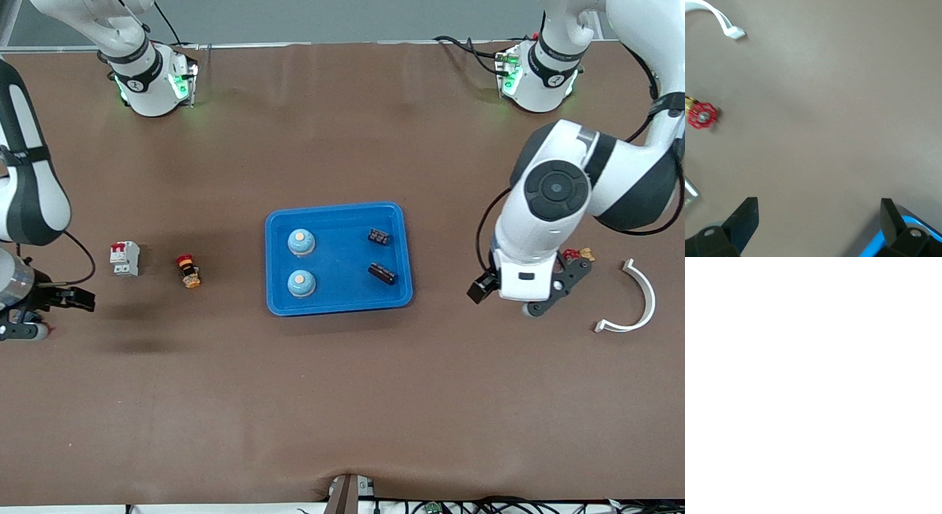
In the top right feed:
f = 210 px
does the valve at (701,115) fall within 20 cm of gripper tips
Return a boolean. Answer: False
